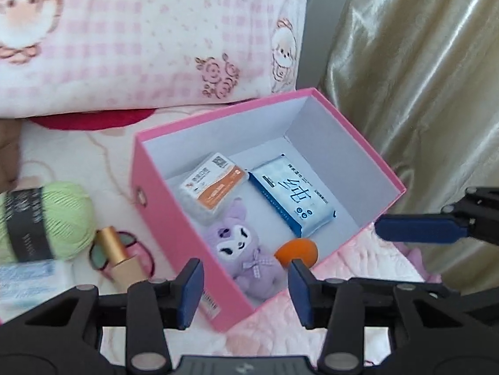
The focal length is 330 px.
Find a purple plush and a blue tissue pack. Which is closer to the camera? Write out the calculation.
Purple plush: pixel (240, 248), depth ≈ 35.8 cm
Blue tissue pack: pixel (293, 195), depth ≈ 44.6 cm
Depths: 35.8 < 44.6
Answer: purple plush
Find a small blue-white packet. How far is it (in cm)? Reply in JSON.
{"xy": [29, 279], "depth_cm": 27.2}
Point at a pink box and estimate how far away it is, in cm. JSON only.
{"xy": [170, 226], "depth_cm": 31.3}
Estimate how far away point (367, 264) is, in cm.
45.2
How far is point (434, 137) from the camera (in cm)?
70.5
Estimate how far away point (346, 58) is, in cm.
72.9
